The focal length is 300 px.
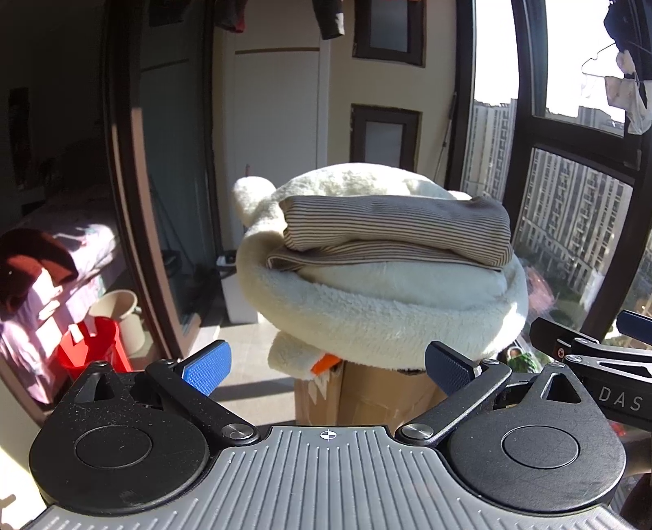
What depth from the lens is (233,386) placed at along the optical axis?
1.312 meters

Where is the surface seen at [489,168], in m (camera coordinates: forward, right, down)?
(1.512, 0.935, -0.579)

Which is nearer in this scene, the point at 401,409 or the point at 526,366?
the point at 401,409

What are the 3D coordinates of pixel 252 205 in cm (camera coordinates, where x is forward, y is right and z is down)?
(55.3, -14.0, -12.0)

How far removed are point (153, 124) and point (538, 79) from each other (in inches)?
68.71

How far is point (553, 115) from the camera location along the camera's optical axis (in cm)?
86.6

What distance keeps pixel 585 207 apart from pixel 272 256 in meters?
1.094

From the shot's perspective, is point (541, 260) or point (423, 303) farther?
point (541, 260)

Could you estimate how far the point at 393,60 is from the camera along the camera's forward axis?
4.958 feet

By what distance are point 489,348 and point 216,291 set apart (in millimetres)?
1887

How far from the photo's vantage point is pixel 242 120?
1.631m

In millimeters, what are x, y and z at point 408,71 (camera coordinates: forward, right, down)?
(1537, 498, -1212)

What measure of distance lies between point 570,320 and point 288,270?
3.734 feet

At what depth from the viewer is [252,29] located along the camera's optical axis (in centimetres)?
134.7

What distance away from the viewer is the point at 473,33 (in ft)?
4.268

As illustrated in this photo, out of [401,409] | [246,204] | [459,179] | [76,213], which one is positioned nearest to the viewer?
[401,409]

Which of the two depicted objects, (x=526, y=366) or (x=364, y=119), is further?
(x=364, y=119)

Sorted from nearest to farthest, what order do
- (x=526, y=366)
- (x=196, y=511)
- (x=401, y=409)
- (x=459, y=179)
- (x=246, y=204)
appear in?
(x=196, y=511)
(x=401, y=409)
(x=246, y=204)
(x=526, y=366)
(x=459, y=179)

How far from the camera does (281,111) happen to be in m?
1.625

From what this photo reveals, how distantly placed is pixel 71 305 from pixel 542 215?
2.238 m

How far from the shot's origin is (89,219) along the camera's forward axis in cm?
128.0

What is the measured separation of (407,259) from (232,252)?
1.490 meters

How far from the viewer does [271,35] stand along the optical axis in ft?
4.526
